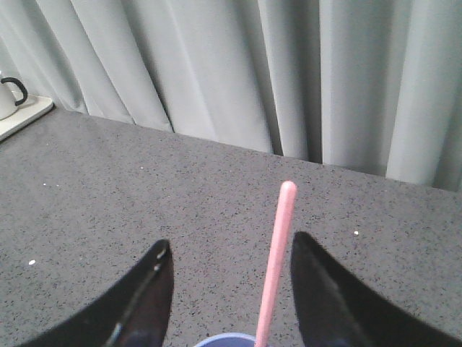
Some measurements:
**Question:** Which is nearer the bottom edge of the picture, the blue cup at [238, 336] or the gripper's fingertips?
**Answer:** The blue cup at [238, 336].

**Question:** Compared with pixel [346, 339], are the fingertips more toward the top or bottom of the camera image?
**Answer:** Top.

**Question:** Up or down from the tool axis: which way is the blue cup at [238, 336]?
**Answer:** Down.

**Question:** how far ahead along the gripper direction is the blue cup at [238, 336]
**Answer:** Approximately 0.080 metres.

